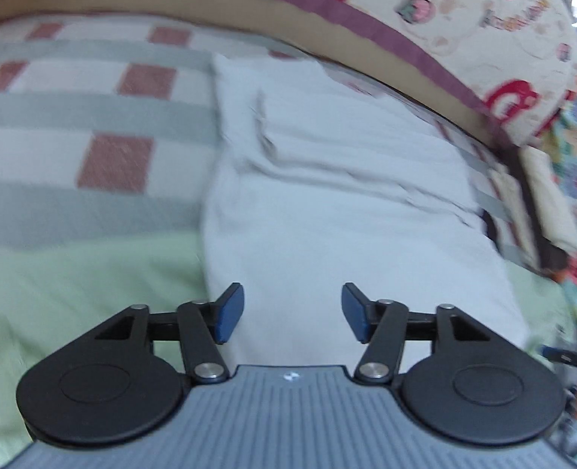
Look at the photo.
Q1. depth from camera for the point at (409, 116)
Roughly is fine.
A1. 49 cm

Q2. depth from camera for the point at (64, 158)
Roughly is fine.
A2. 20 cm

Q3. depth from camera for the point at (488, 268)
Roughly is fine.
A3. 36 cm

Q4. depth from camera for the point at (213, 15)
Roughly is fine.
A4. 38 cm

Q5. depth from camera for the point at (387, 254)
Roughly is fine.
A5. 27 cm

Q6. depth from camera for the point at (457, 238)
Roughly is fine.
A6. 36 cm

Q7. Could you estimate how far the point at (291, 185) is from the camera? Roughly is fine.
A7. 29 cm

